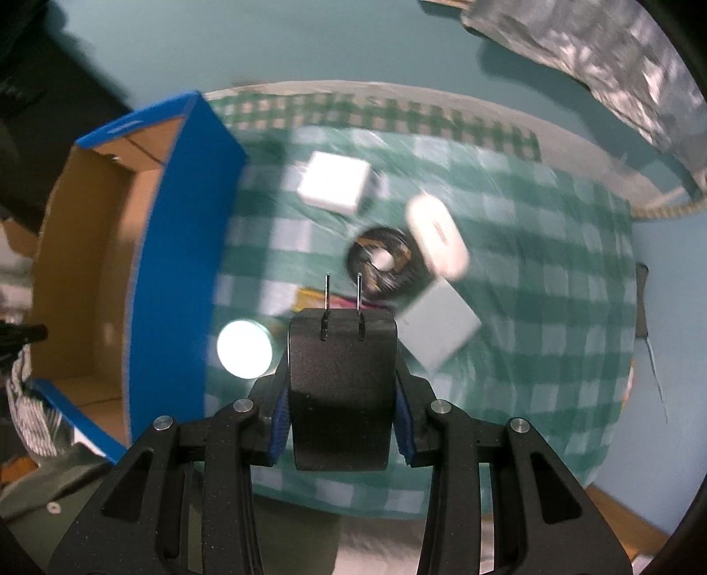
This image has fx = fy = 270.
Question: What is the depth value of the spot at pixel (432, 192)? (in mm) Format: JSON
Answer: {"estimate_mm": 231}

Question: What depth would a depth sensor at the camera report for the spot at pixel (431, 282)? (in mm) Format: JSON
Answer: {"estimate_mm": 210}

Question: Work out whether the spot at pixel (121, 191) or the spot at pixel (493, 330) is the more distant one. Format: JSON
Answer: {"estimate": "spot at pixel (121, 191)"}

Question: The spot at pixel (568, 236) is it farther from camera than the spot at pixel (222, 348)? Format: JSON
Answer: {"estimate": true}

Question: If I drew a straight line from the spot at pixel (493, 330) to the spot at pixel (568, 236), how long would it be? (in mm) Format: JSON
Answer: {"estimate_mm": 138}

